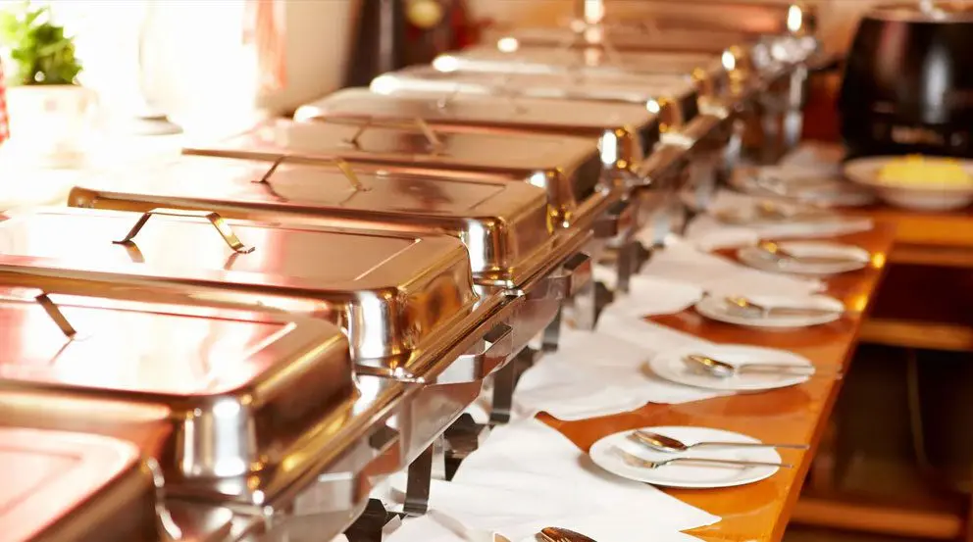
d(the stainless steel chafing dish at [383, 207], the white plate at [687, 469]) = 0.40 m
